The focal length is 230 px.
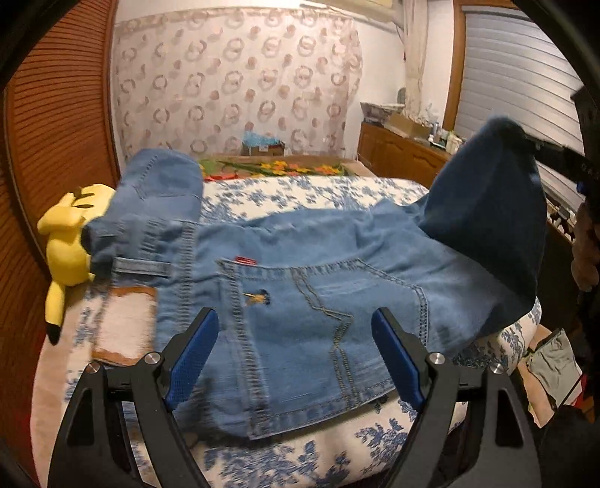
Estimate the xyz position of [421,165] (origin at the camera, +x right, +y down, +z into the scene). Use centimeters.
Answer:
(89.9, -61.5, 139.4)

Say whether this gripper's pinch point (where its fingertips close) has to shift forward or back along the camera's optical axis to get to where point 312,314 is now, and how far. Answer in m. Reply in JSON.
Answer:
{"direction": "forward", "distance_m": 0.044}

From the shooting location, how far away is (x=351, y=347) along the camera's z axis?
16.1cm

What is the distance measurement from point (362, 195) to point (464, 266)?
0.259 metres

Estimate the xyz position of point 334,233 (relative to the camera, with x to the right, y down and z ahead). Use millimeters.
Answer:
(46, -22, 267)

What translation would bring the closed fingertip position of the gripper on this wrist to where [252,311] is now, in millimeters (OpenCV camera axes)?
(-31, 9, 37)

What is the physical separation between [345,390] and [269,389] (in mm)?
52

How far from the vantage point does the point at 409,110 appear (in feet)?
5.218

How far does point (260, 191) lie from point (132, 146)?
6.328 feet

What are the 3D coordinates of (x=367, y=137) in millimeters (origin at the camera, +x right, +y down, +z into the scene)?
(689, -1079, 1926)

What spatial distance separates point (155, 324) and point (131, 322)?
0.067 ft

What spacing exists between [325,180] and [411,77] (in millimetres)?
1958

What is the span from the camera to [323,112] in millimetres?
1798

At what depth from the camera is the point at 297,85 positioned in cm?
161.1

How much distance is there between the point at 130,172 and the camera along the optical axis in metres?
0.309

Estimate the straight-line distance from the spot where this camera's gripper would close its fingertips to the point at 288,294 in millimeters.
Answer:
53

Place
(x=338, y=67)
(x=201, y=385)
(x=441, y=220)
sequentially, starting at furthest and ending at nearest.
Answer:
(x=338, y=67), (x=441, y=220), (x=201, y=385)

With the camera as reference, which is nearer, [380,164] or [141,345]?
[141,345]

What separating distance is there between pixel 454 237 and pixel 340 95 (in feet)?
6.695

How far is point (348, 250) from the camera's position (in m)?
0.263

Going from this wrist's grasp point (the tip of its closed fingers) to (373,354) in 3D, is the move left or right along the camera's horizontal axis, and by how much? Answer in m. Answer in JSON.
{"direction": "right", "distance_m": 0.061}

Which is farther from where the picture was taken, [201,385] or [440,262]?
[440,262]

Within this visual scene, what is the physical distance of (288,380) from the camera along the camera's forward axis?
0.137 m

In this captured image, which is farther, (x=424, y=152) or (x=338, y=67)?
(x=338, y=67)

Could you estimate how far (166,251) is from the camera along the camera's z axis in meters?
0.185

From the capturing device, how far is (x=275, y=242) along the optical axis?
23.6 cm

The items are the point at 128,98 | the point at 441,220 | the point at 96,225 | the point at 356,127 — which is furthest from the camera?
the point at 356,127
